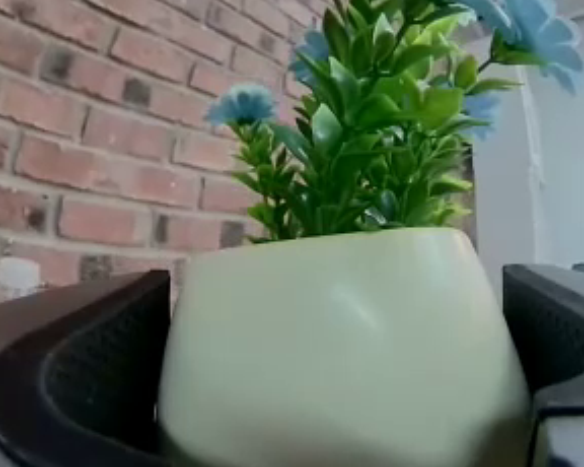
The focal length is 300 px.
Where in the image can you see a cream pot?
(339, 401)

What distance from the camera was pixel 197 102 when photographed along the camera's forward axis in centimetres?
41.7

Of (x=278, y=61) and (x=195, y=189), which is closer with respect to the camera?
(x=195, y=189)

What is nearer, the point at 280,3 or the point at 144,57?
the point at 144,57

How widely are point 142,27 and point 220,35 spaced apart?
12.8cm

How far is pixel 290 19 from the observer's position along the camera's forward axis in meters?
0.512

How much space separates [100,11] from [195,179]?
26.5 centimetres

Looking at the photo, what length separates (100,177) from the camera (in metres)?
0.349

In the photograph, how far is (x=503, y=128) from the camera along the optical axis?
1.028 m

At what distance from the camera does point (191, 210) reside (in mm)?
437

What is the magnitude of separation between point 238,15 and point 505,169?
1.142 meters

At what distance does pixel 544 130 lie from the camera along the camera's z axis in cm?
161.2

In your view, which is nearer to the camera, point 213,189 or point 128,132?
point 128,132

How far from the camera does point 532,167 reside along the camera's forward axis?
990 mm

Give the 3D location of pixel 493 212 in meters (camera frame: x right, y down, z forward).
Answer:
(0.793, -0.040, 1.087)

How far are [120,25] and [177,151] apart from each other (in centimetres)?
19.0

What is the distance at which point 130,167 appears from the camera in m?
0.372

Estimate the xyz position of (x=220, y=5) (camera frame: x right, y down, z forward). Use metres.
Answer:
(-0.133, -0.363, 0.407)
